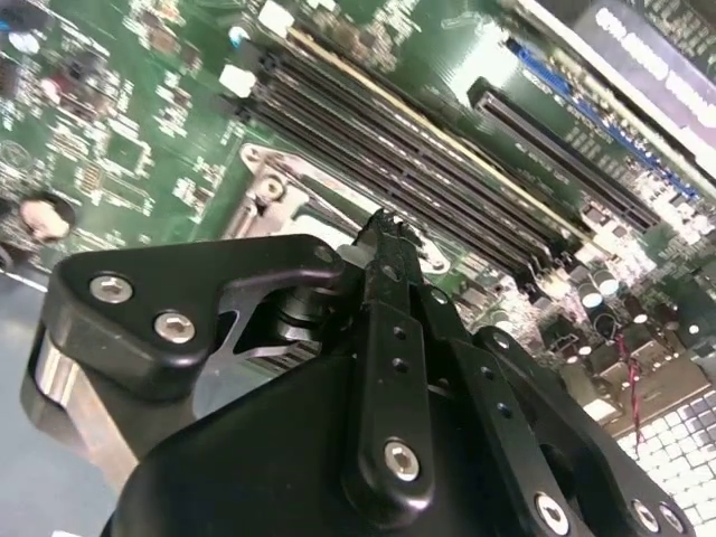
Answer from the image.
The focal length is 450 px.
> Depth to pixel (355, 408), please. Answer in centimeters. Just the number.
7
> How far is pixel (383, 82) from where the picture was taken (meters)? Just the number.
0.16
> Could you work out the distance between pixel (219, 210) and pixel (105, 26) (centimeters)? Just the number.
8
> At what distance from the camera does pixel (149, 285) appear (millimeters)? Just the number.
75
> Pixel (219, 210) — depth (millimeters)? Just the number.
194
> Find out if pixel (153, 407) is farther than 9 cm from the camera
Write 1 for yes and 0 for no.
0
